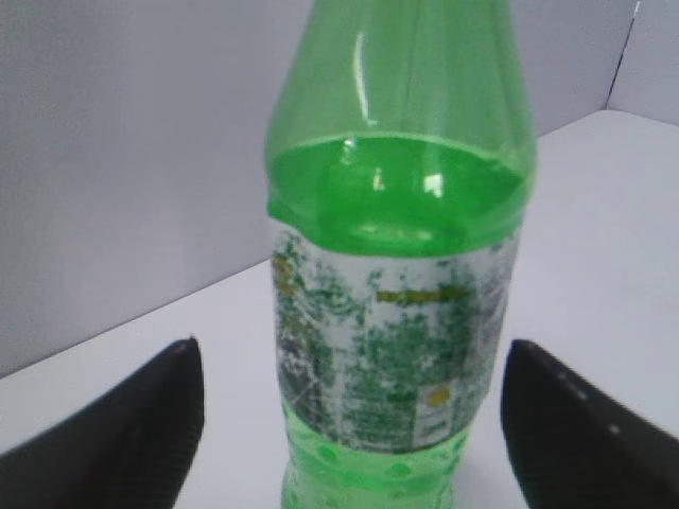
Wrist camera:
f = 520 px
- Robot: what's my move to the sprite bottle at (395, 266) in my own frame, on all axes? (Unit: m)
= right: 0.009, up: 0.030 and back: 0.007
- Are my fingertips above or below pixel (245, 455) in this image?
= above
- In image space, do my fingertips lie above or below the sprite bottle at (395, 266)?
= below
